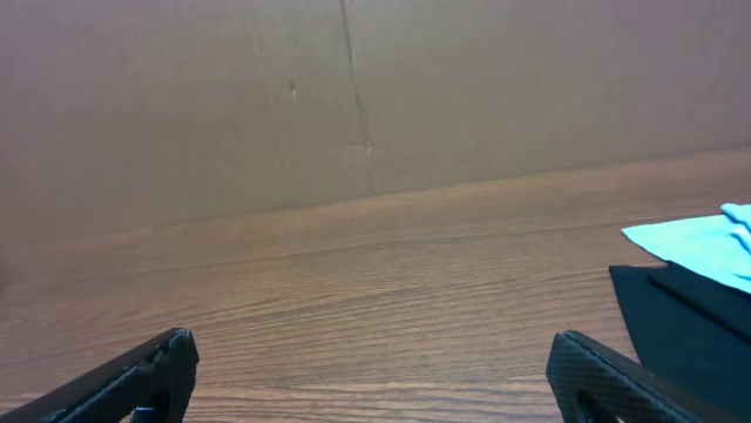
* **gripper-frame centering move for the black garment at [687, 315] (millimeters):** 249 right; 130 down
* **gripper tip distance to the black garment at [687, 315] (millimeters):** 327
